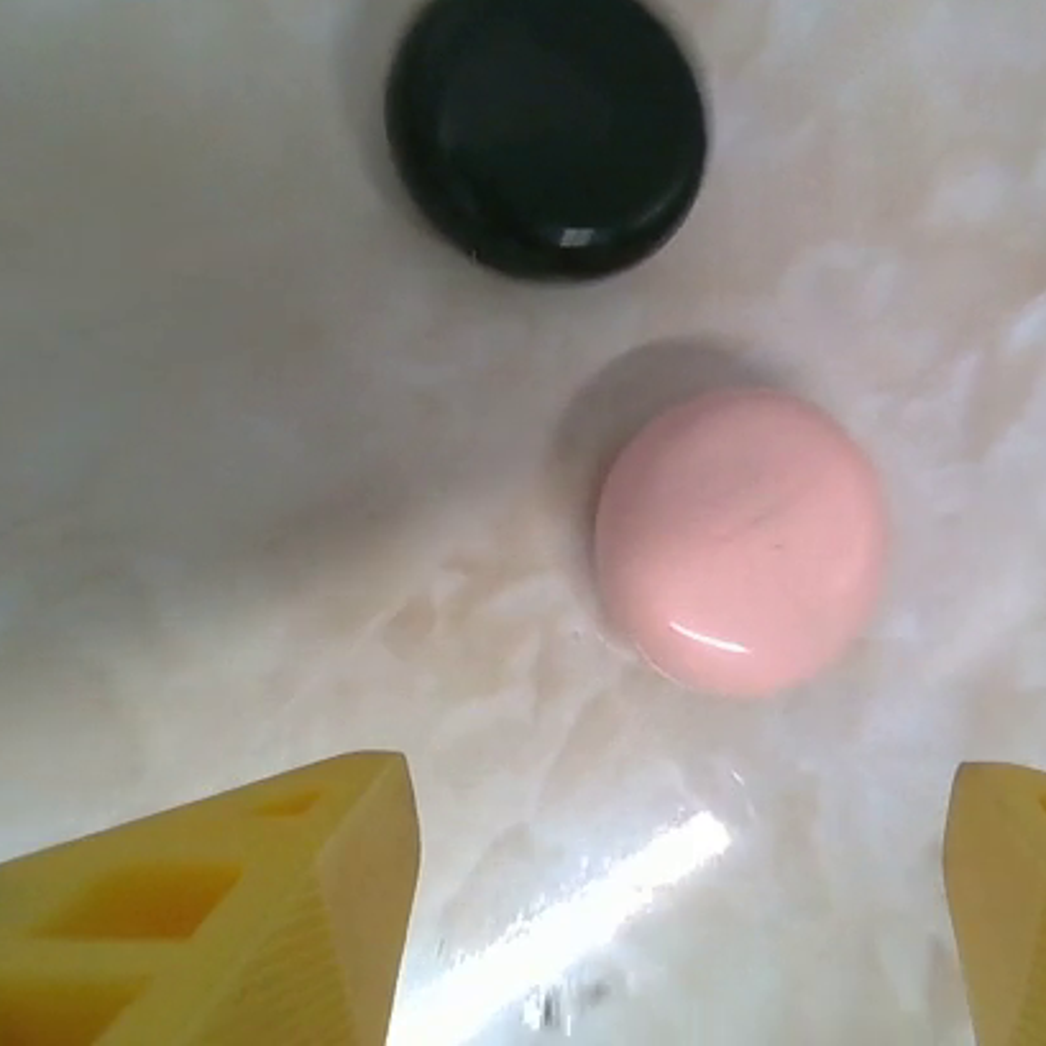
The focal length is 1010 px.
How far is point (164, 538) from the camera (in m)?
0.14
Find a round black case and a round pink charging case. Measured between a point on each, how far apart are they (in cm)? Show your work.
Round black case: pixel (546, 118), depth ≈ 14.3 cm
Round pink charging case: pixel (737, 540), depth ≈ 15.3 cm
Difference in the image plane ≈ 6.7 cm
Depth difference = 15.3 − 14.3 = 1.0 cm
Straight-line distance = √(difference in the image plane² + depth difference²) = √(6.7² + 1.0²) = 6.8 cm
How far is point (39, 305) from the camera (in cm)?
13.3
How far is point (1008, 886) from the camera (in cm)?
7.7
